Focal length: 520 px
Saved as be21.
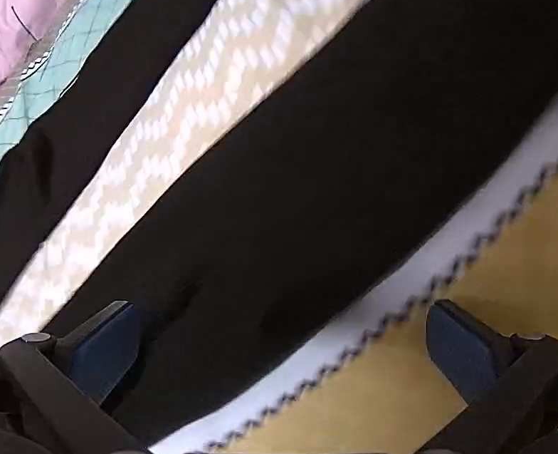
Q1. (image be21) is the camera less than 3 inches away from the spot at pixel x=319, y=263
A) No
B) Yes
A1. A)

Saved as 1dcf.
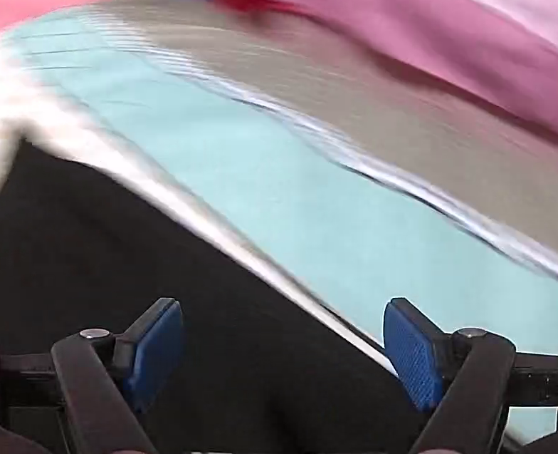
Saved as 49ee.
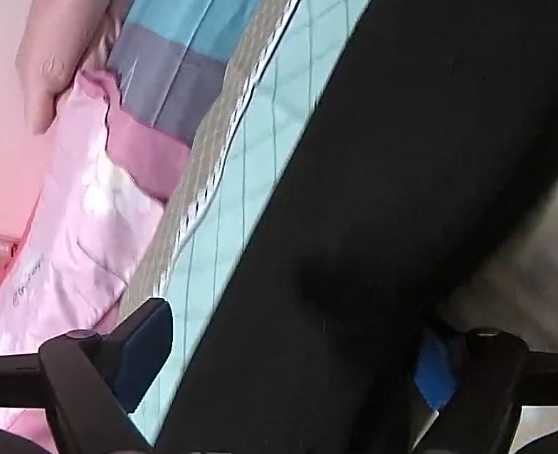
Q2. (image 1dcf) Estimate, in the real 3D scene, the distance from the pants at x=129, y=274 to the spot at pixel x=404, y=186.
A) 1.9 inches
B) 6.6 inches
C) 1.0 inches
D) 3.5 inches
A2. B)

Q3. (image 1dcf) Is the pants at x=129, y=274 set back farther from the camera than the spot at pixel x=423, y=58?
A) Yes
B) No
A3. B)

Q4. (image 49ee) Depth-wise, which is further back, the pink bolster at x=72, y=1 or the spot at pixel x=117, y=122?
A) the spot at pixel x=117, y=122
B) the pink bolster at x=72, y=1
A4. B)

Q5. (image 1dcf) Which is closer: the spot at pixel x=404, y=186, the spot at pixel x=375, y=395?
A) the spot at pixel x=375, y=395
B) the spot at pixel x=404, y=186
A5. A)

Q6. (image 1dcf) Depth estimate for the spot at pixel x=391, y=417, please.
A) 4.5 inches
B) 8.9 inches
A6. B)

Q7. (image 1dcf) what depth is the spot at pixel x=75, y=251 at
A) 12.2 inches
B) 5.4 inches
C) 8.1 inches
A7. A)

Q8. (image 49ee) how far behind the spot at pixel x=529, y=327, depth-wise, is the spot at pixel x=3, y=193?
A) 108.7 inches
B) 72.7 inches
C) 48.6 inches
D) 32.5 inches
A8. C)

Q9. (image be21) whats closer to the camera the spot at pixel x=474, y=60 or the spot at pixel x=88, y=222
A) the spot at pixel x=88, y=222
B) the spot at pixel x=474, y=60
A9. B)

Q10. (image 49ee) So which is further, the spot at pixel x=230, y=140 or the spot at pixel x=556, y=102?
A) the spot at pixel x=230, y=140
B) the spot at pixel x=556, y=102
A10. A)

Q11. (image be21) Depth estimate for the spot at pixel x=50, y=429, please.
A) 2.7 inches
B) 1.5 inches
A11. A)

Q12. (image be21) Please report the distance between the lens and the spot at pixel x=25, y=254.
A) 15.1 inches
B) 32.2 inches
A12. A)

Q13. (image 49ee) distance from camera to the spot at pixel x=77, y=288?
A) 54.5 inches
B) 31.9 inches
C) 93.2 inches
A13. B)

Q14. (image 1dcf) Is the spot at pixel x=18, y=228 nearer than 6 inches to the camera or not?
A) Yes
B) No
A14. B)

